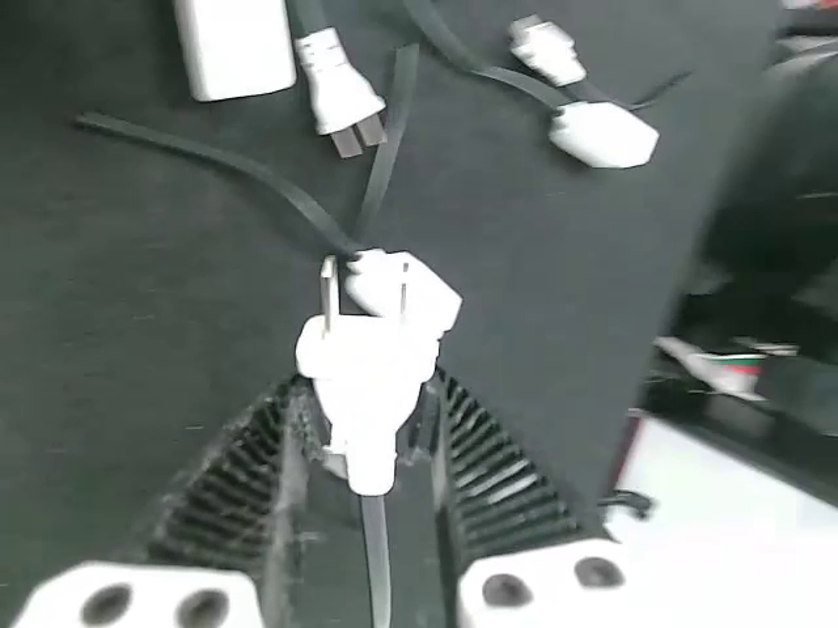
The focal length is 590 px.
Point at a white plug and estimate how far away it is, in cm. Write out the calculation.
Pixel: (600, 134)
Edges: (588, 162), (619, 107)
Apparent size = √((619 - 588)² + (162 - 107)²) = 63 px
Actual size ≈ 3.7 cm
Depth = focal length × actual size / apparent size = 590 × 3.7 / 63 = 34.7 cm
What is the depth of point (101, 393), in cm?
25.2
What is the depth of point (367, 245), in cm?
31.2
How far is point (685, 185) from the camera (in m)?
0.476
